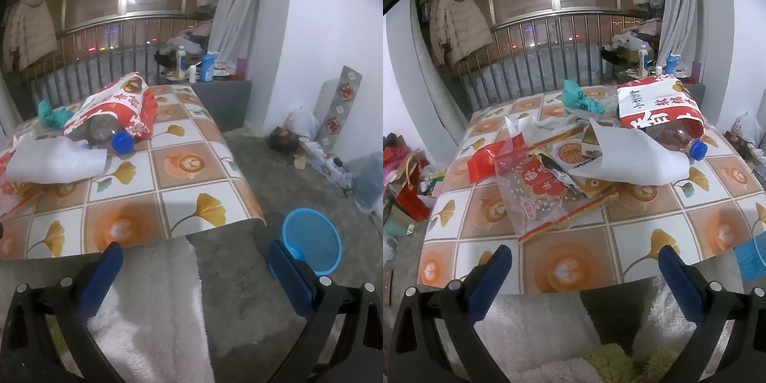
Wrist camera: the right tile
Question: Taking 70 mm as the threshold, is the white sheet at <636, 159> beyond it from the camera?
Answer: Yes

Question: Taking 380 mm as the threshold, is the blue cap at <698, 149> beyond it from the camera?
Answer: No

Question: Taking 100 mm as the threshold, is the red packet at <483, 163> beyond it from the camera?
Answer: Yes

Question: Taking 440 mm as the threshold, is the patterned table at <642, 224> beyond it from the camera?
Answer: No

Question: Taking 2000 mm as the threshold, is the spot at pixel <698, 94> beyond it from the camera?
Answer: No

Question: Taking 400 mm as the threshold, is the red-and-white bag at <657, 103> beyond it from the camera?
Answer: No

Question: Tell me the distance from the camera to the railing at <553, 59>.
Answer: Around 1751 mm

